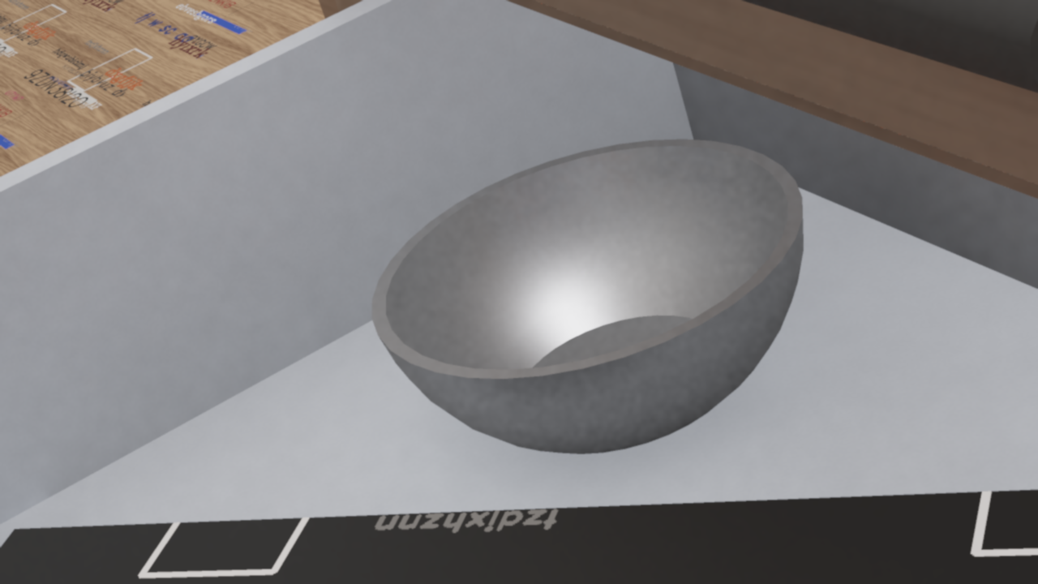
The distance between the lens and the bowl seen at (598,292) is 17.7 inches.
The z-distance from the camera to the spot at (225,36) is 53.6 inches.
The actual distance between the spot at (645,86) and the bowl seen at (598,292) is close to 3.1 inches.
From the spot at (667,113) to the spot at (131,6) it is 40.3 inches.
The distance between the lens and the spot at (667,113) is 20.2 inches.
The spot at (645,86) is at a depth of 19.9 inches.
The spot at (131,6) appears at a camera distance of 57.9 inches.
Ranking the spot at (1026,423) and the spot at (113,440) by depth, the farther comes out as the spot at (113,440).
